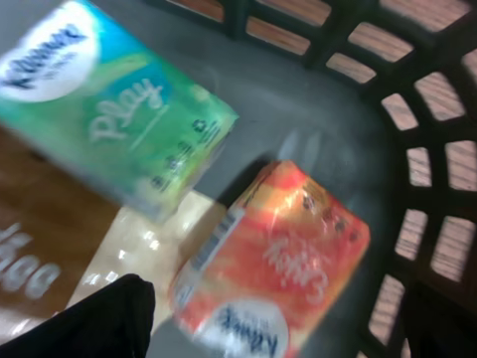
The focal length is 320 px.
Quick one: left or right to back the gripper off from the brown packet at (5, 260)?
Right
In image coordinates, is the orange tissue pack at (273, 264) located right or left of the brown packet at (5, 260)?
Right
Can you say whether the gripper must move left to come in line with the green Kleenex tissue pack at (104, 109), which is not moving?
Yes
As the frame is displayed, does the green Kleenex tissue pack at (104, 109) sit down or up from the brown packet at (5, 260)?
Up
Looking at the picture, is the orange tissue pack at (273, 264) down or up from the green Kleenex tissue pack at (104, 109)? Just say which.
Down
